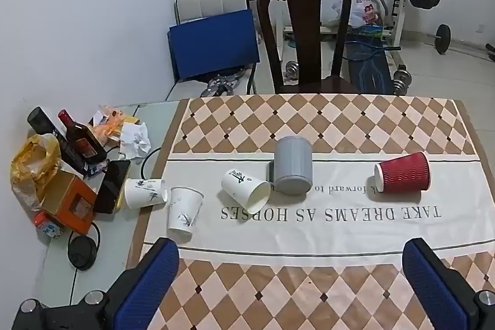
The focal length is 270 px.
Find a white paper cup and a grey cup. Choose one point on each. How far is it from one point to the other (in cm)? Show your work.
White paper cup: pixel (245, 187), depth ≈ 51.8 cm
Grey cup: pixel (293, 165), depth ≈ 53.2 cm
Gap in the image plane ≈ 10.3 cm
Depth gap = 53.2 - 51.8 = 1.4 cm
Distance = √(gap in the image plane² + depth gap²) = √(10.3² + 1.4²) = 10.4 cm
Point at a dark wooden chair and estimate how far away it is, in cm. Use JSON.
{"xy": [305, 32], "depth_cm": 109.9}
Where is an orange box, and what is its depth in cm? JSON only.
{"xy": [71, 205], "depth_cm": 47.2}
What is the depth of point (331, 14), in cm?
197.4
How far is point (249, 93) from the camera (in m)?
1.253
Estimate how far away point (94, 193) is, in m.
0.554
